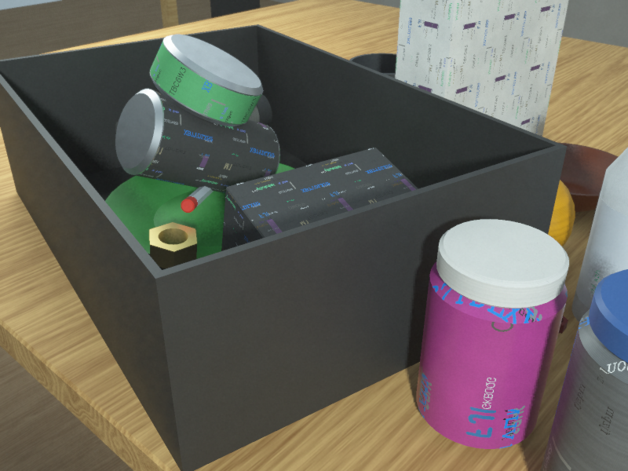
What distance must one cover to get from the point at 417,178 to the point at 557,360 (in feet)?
0.582

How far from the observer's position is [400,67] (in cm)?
56.7

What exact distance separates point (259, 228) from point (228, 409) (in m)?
0.113

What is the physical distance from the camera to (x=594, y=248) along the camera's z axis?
16.31 inches

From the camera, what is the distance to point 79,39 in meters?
3.838

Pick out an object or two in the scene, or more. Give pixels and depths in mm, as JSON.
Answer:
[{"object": "jar", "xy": [491, 331], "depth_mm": 301}, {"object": "pencil", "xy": [195, 198], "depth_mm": 488}]

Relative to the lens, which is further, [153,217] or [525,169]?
[153,217]

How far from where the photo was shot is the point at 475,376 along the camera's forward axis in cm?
31.7

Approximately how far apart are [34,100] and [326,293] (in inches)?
14.93

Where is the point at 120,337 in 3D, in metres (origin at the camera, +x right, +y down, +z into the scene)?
(-0.109, 0.057, 0.370)

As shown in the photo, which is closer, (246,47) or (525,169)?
(525,169)

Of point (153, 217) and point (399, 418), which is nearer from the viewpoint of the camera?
point (399, 418)

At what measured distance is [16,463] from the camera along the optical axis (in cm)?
118.5

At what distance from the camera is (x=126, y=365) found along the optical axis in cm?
37.8

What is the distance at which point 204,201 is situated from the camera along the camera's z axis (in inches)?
22.60

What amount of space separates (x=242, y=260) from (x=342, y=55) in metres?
0.782

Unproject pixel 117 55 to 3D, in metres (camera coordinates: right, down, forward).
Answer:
(-0.179, -0.164, 0.597)

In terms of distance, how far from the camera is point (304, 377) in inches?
13.76
